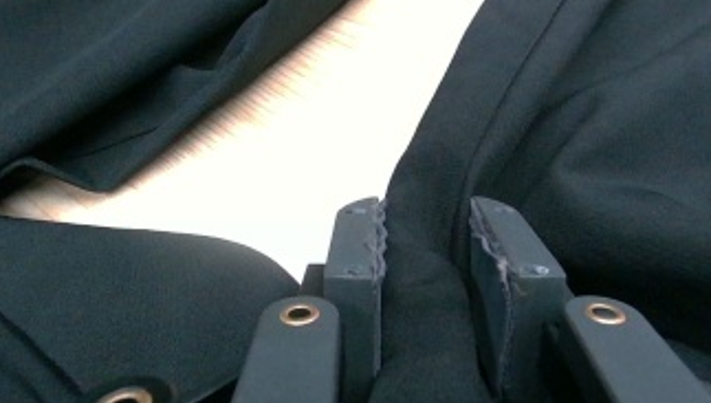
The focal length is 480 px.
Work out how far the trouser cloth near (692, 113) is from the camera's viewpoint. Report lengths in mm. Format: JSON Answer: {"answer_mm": 123}
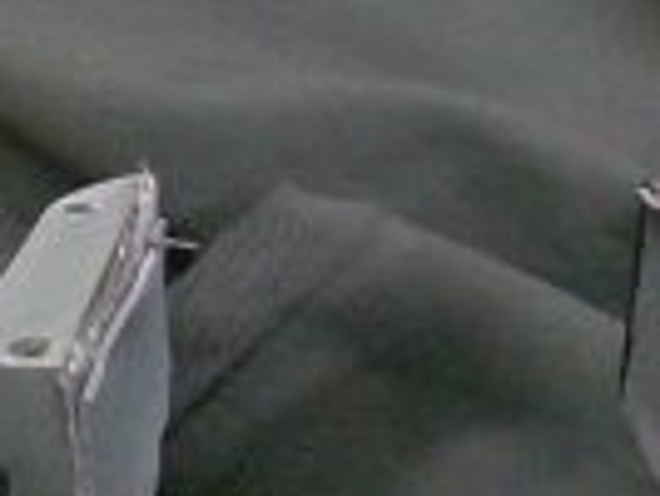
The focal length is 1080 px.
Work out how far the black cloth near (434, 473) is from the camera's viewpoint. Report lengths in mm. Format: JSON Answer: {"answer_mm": 164}
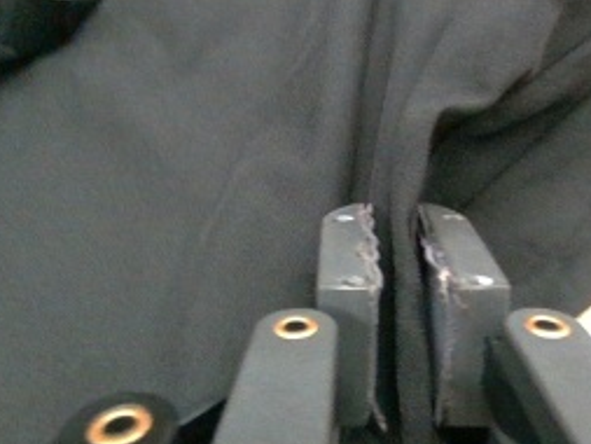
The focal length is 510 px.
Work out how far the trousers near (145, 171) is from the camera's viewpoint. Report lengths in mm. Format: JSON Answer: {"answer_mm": 158}
